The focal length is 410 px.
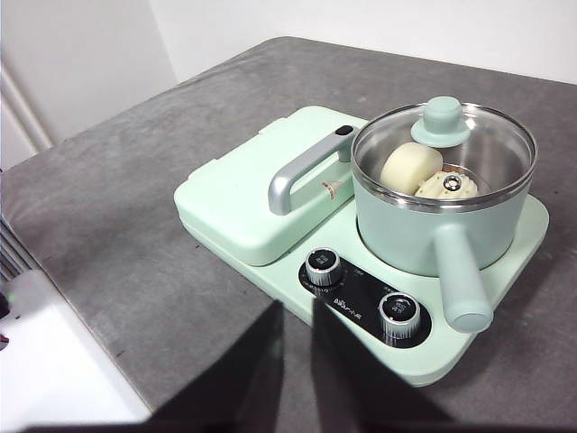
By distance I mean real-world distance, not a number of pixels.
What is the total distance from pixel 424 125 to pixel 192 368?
0.316 m

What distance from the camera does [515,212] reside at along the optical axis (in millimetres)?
344

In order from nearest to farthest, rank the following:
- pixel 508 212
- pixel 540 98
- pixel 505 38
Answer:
pixel 508 212 → pixel 540 98 → pixel 505 38

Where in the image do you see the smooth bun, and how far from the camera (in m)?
(410,167), 0.387 m

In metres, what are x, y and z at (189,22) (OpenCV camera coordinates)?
(-0.352, -0.642, 1.357)

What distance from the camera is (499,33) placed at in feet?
2.360

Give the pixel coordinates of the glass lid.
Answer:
(444, 144)

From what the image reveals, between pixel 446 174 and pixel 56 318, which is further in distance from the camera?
pixel 56 318

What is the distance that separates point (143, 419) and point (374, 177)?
0.313m

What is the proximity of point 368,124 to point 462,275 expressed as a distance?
0.183 meters

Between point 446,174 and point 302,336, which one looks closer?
point 446,174

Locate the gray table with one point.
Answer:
(136, 234)

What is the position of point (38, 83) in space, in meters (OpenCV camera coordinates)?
(-0.818, -0.419, 1.296)

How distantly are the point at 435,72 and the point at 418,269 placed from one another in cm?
55.2

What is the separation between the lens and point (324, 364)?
0.096 meters

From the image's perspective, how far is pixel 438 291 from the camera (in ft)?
1.179

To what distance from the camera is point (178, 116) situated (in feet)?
2.691

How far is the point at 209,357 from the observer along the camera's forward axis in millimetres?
409

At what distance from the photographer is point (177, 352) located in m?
0.420

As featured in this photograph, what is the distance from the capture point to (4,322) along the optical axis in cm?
48.5

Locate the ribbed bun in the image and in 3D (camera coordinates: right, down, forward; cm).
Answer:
(447, 188), at (13.1, -2.3, 35.1)
